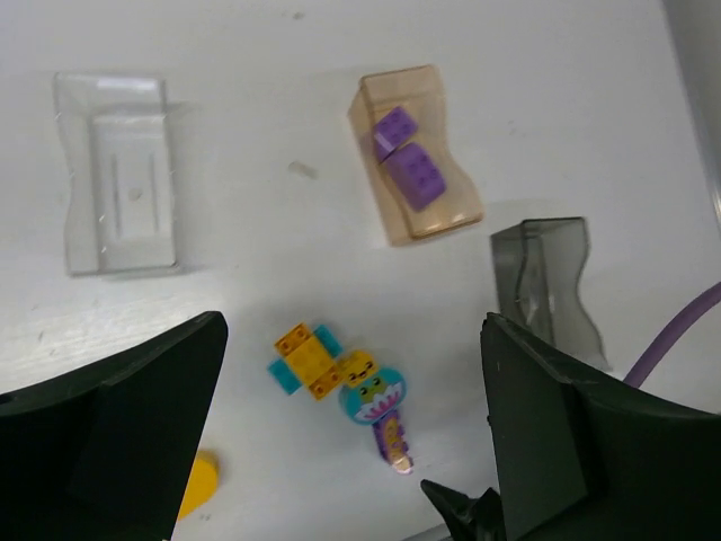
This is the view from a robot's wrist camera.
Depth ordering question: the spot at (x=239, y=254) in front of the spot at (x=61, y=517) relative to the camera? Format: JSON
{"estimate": false}

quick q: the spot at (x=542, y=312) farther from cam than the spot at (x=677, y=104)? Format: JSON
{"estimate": false}

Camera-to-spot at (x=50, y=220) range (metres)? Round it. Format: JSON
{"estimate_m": 0.38}

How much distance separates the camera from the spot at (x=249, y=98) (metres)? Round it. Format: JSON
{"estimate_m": 0.44}

